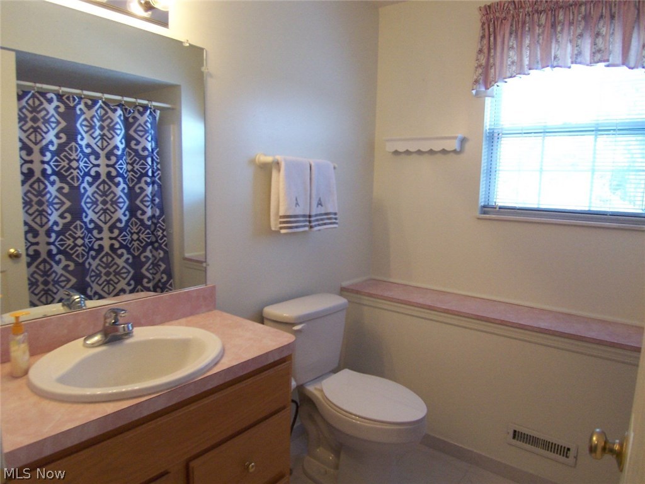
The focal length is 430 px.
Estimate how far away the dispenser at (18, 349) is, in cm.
114.4
